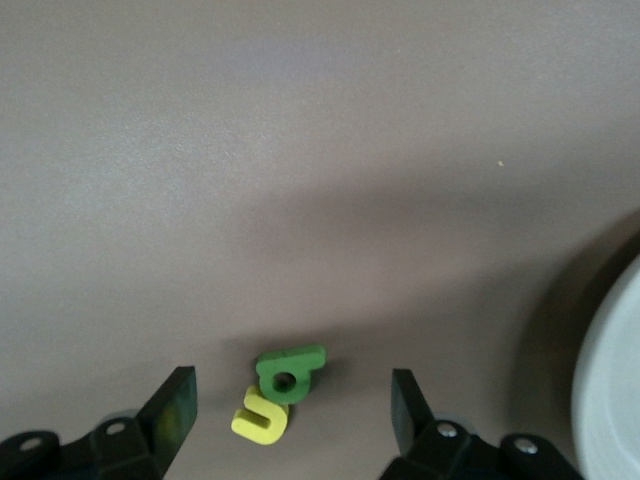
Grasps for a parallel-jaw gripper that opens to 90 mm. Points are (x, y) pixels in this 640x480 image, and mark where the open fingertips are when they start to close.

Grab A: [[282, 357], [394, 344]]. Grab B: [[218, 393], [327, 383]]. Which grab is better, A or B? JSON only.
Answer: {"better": "B", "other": "finger_hits_object"}

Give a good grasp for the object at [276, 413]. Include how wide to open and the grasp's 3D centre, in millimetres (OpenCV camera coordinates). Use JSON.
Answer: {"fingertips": [[208, 424], [350, 339]], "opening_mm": 83, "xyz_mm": [-22, 69, 186]}

